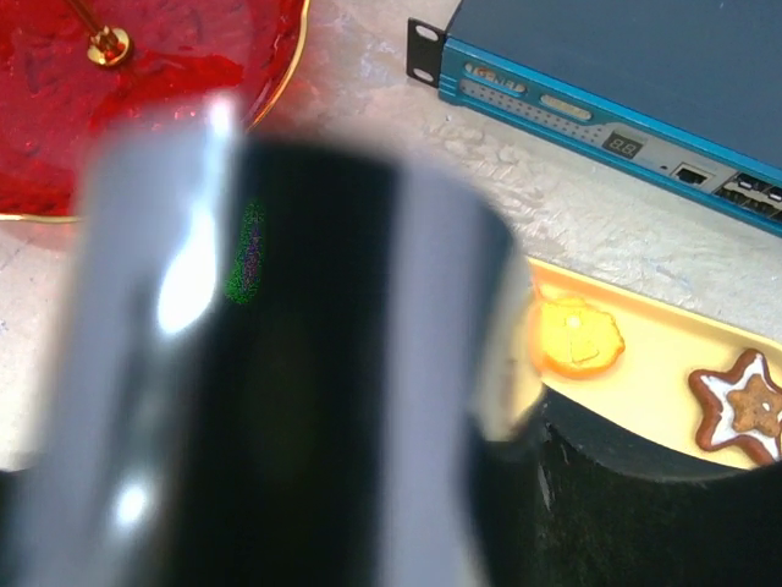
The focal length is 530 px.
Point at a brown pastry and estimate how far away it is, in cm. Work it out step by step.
Pixel: (749, 409)
Opposite edges: (700, 447), (772, 383)
Span in pixels = √((772 - 700)² + (447 - 383)²) = 96 px
Physical span ≈ 4.3 cm
Distance = focal length · physical span / span in pixels = 530 · 4.3 / 96 = 23.7 cm
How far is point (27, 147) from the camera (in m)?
0.28
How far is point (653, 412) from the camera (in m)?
0.24
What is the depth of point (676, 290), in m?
0.26
